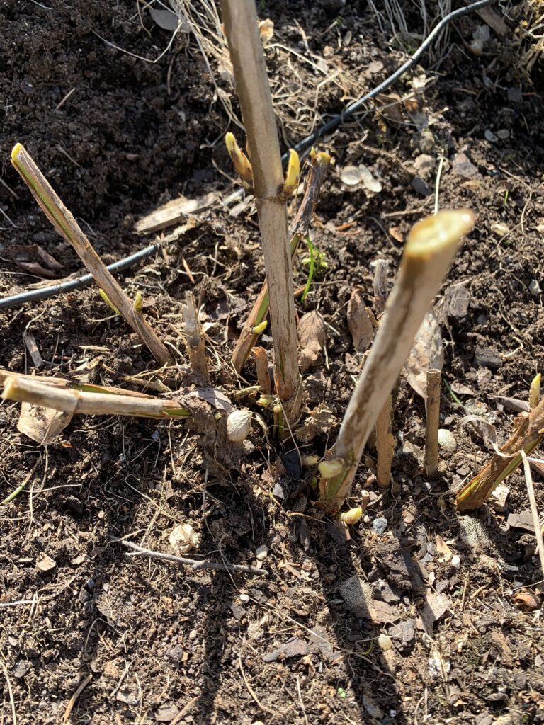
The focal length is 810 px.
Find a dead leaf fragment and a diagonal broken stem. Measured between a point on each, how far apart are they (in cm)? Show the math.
Dead leaf fragment: at (424, 355), depth ≈ 47.6 cm
Diagonal broken stem: at (86, 250), depth ≈ 39.7 cm
Offset in the image plane ≈ 18.8 cm
Depth offset = 47.6 - 39.7 = 7.9 cm
Distance = sqrt(offset in the image plane^2 + depth offset^2) = sqrt(18.8^2 + 7.9^2) = 20.4 cm
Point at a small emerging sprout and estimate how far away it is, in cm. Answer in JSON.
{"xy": [239, 160], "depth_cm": 34.0}
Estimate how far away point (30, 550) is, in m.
0.422
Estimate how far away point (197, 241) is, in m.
0.509
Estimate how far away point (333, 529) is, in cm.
43.1
